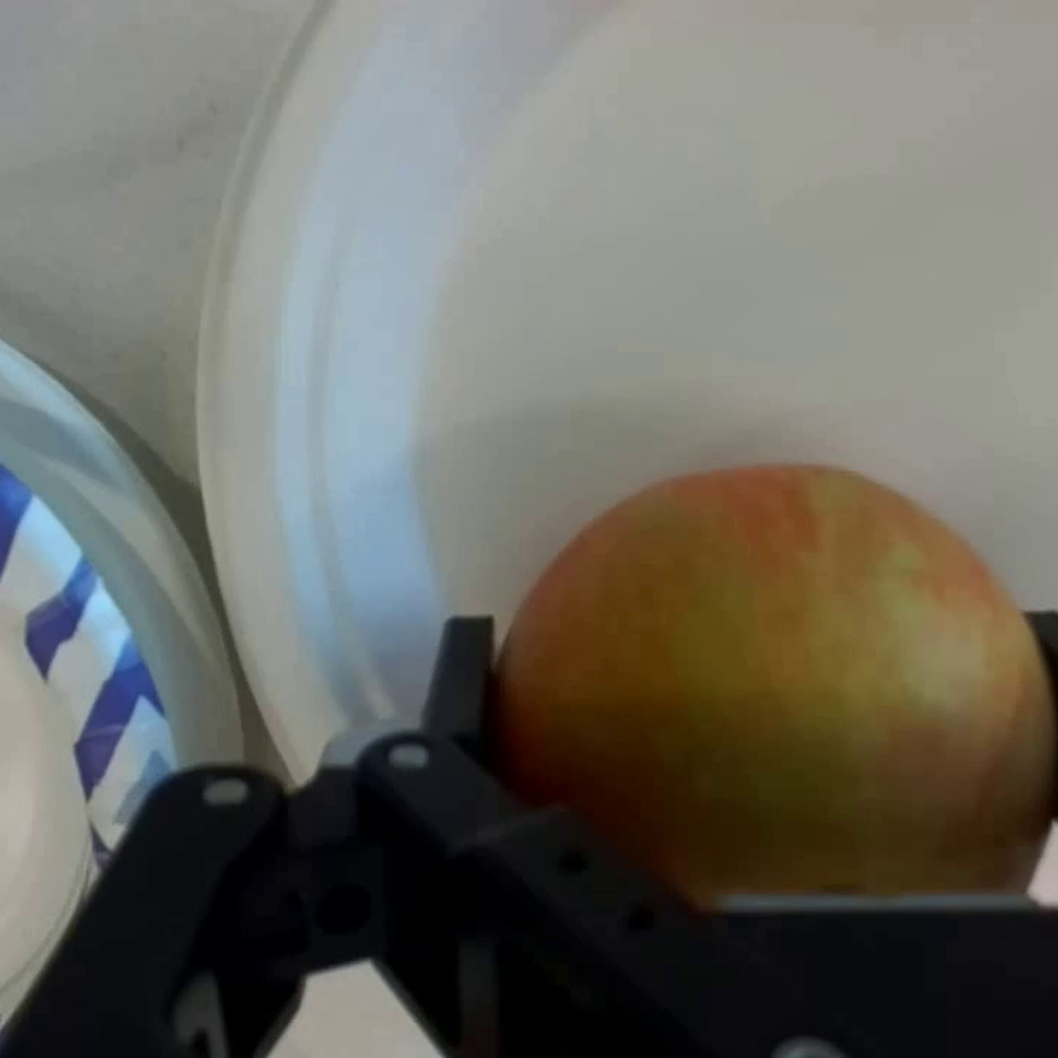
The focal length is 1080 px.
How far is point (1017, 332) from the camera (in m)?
0.168
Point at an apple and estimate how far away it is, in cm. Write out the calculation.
Pixel: (772, 700)
Edge pixels: (493, 694), (1045, 671)
Span in the image = √((1045 − 493)² + (694 − 671)²) = 552 px
Actual span ≈ 6.8 cm
Distance from the camera = focal length × actual span ÷ span in the image = 1080 × 6.8 ÷ 552 = 13.3 cm
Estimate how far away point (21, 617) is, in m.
0.148
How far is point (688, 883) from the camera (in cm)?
12.1
